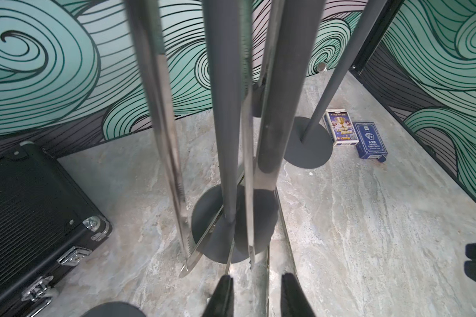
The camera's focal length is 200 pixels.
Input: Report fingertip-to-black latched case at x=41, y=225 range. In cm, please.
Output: around 36.8 cm
